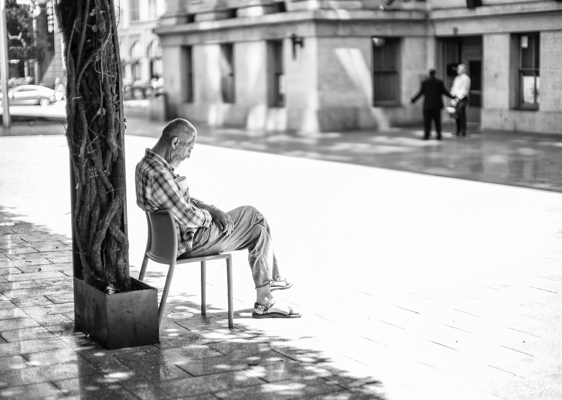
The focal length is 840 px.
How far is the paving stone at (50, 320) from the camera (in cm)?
571.5
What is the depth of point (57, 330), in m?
5.480
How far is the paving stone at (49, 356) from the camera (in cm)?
491.6
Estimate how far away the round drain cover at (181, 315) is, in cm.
583.6
